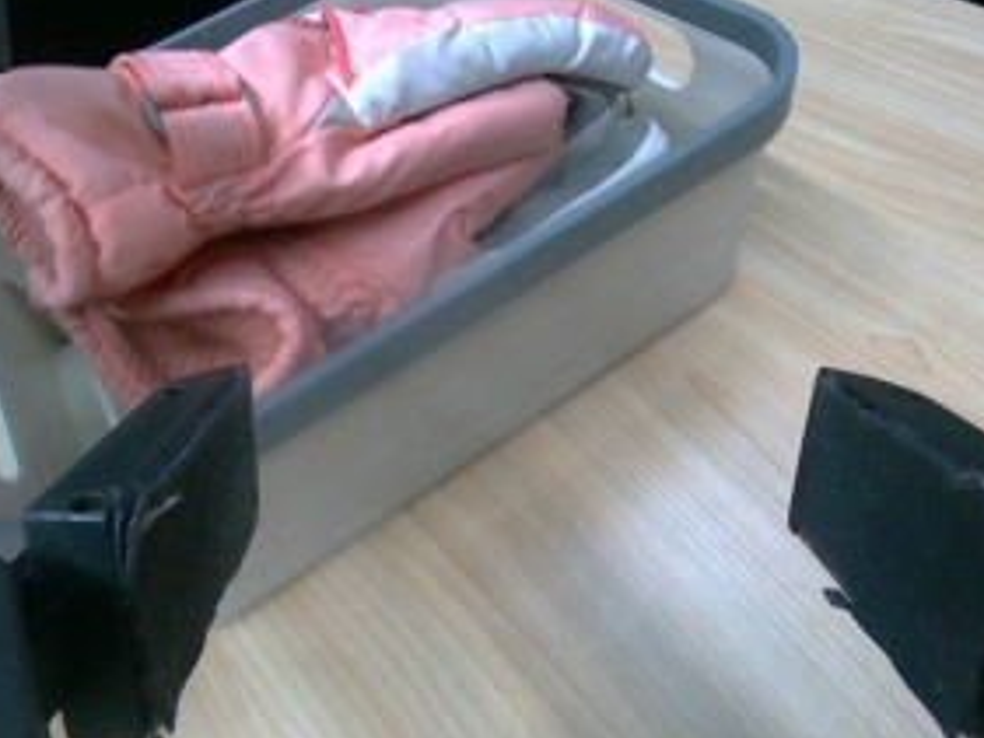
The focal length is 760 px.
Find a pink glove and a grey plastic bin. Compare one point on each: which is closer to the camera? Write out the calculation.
Pink glove: at (134, 159), depth: about 18.5 cm
Grey plastic bin: at (372, 424), depth: about 20.8 cm
Compare the depths: 18.5 < 20.8
Closer: pink glove
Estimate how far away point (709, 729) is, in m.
0.20
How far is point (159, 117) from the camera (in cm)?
18.5
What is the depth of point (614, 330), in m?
0.25
